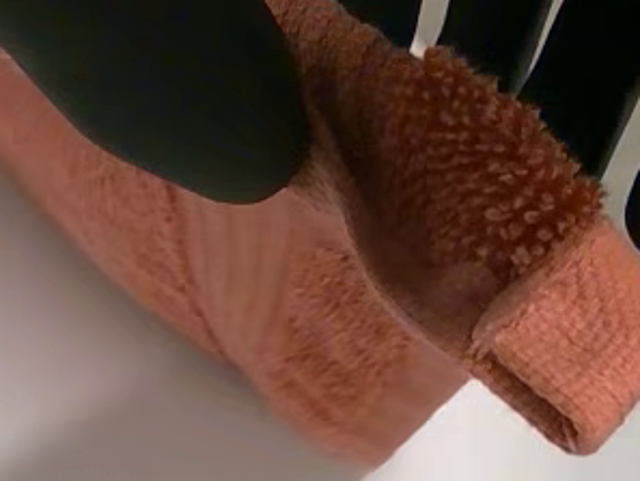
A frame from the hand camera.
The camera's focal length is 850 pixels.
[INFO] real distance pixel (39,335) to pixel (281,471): 4.6 in
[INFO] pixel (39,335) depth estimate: 13.9 in
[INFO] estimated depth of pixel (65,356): 13.9 in
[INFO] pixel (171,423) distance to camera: 14.3 in
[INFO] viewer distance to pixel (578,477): 19.7 in
